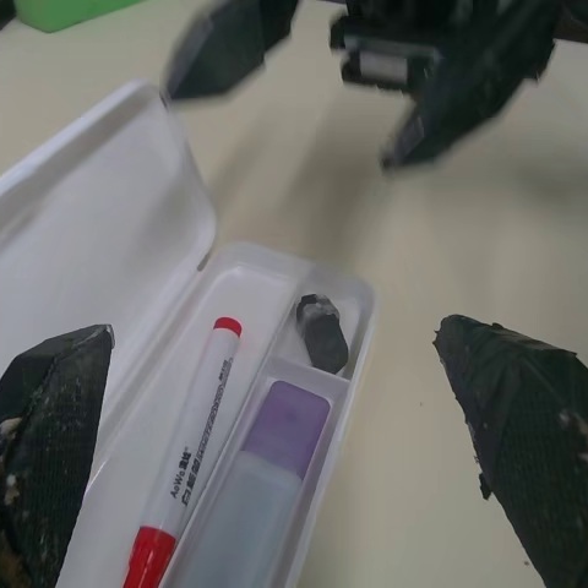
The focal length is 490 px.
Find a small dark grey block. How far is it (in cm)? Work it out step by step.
Position in the image: (322, 332)
Endpoints: (303, 339), (340, 329)
Apparent span = √((340 - 303)² + (339 - 329)²) = 38 px
Physical span ≈ 1.8 cm
Distance = focal length · physical span / apparent span = 490 · 1.8 / 38 = 23.2 cm
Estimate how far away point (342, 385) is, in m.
0.22
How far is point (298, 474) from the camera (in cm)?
19.4
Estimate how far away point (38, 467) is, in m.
0.07
